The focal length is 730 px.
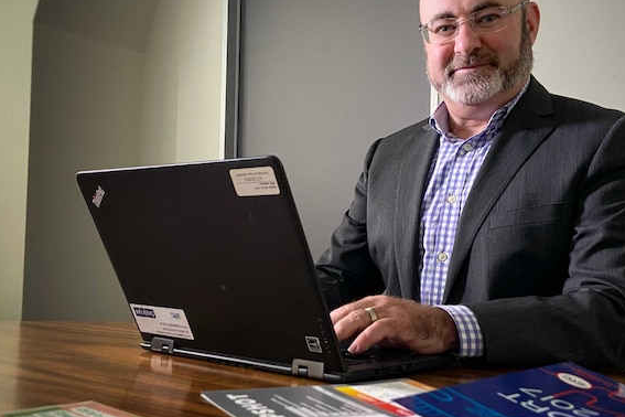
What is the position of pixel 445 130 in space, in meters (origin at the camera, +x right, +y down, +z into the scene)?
(0.34, -0.19, 1.85)

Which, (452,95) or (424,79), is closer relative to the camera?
(452,95)

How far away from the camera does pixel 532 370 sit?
0.82 metres

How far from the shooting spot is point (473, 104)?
1796mm

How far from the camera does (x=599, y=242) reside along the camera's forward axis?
135 cm

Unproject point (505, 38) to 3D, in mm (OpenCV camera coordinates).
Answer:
(473, -416, 1805)

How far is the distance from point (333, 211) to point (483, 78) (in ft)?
4.56

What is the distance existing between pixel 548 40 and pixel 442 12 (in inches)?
30.2

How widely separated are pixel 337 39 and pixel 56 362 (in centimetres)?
240

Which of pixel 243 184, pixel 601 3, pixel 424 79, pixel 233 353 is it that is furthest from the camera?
pixel 424 79

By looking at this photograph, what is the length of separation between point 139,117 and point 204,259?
2.80 metres

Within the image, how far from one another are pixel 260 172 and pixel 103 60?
2.83m

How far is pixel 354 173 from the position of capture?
3044 mm

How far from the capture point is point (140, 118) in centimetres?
359

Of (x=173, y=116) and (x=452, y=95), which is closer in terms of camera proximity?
(x=452, y=95)

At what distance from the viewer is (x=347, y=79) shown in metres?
3.08

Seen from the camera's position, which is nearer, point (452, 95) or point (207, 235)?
point (207, 235)

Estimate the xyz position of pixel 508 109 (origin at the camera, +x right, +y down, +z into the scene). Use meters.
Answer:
(0.45, -0.23, 1.70)

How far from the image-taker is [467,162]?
5.70 ft

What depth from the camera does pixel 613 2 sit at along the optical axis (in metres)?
2.33

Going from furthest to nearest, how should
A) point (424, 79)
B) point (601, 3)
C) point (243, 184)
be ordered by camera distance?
point (424, 79) → point (601, 3) → point (243, 184)

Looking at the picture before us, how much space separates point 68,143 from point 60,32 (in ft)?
1.56

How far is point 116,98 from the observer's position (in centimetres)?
347
